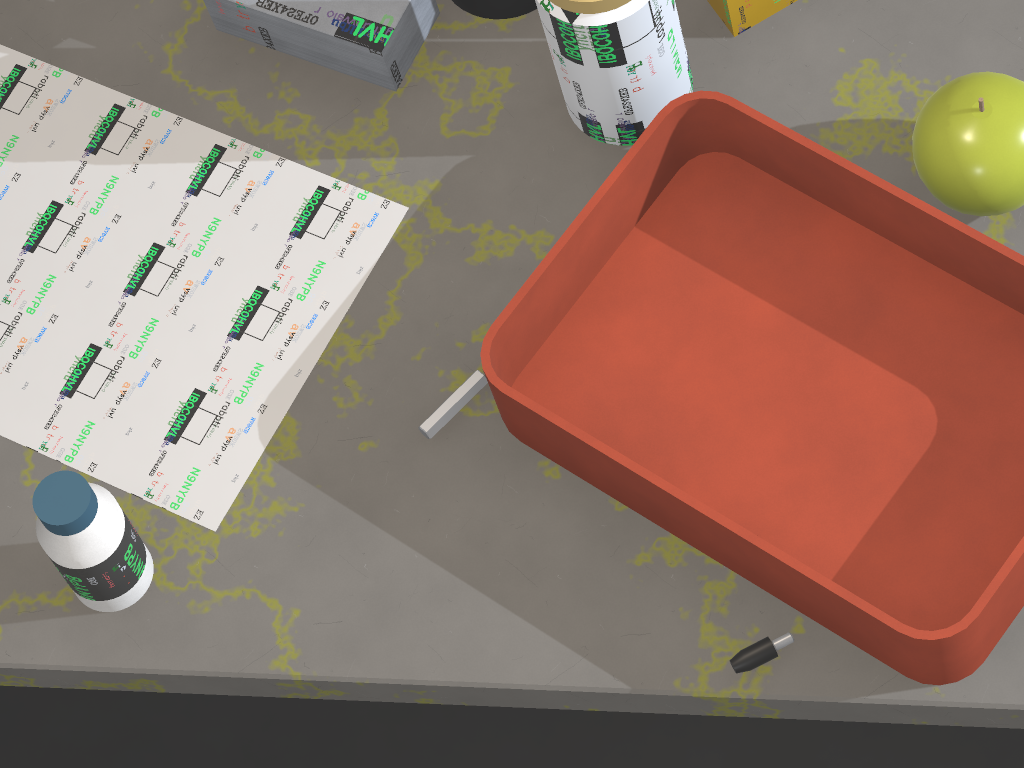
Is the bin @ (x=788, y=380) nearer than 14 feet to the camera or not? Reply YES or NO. YES
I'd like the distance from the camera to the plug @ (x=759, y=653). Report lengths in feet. Roughly 5.6 feet from the viewpoint.
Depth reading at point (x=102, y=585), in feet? 5.8 feet or so.
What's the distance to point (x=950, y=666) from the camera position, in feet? Approximately 5.5 feet.
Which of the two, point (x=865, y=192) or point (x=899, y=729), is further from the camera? That would be point (x=899, y=729).
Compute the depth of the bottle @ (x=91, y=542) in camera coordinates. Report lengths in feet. Close to 5.7 feet.
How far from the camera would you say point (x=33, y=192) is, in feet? Maybe 6.3 feet.
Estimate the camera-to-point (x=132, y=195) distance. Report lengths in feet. Maybe 6.2 feet.
